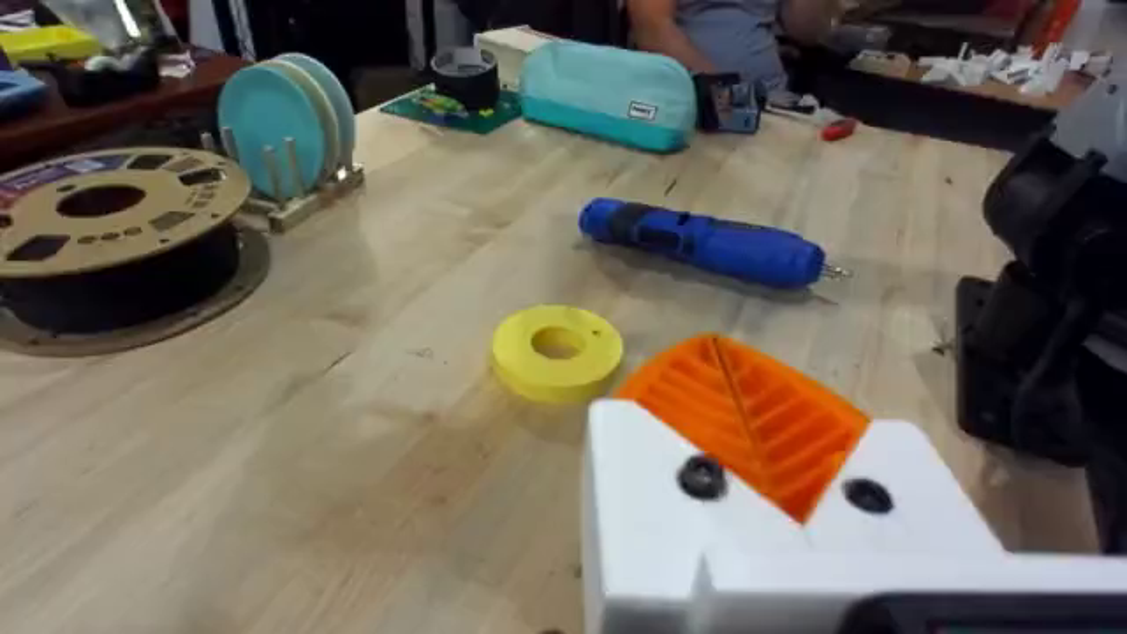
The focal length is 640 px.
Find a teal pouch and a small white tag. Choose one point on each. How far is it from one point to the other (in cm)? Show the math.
Teal pouch: pixel (611, 94), depth ≈ 76.0 cm
Small white tag: pixel (643, 111), depth ≈ 74.7 cm
Offset in the image plane ≈ 4.4 cm
Depth offset = 76.0 - 74.7 = 1.3 cm
Total distance = √(offset in the image plane² + depth offset²) = √(4.4² + 1.3²) = 4.6 cm
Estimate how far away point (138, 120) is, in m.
1.11
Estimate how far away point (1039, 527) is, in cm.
34.9
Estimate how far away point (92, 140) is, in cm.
106.5
